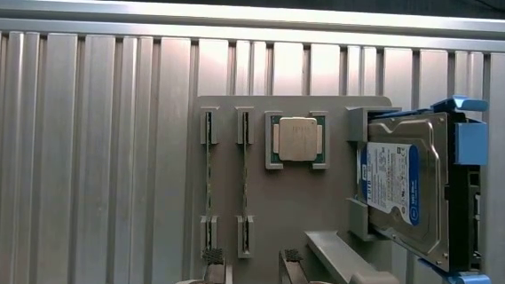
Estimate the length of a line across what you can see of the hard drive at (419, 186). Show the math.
Real size ≈ 10.1 cm
Edge pixels: (418, 114), (420, 257)
Size in pixels = √((420 − 418)² + (257 − 114)²) = 143 px
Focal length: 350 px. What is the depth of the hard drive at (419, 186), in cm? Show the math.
Depth = focal length × real size ÷ size in pixels = 350 × 10.1 ÷ 143 = 24.7 cm
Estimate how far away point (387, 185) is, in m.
0.292
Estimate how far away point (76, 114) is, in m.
0.365
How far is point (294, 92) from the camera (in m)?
0.371
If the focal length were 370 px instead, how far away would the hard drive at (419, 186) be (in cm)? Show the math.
Depth = focal length × real size ÷ size in pixels = 370 × 10.1 ÷ 143 = 26.1 cm
